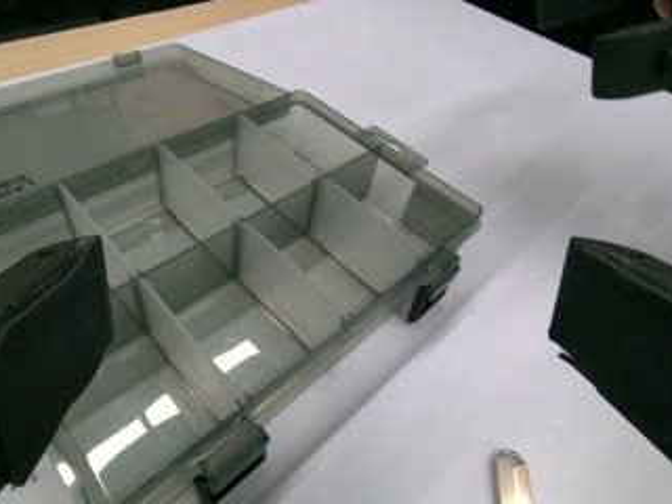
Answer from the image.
Looking at this photo, is the box at (204, 261) farther from the camera than the spot at pixel (80, 450)? yes
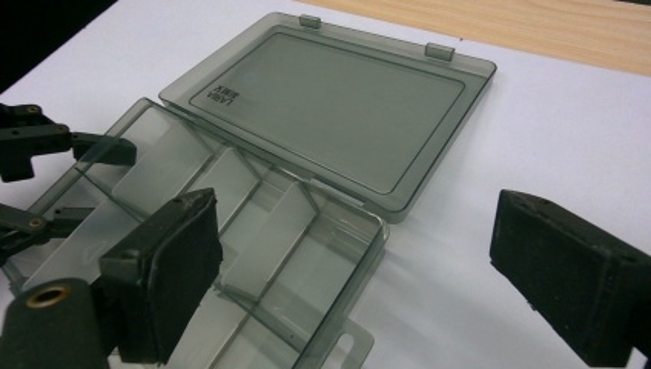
Looking at this photo, is the thin divider at (269, 231) farther from the camera than the spot at pixel (192, 209)? yes
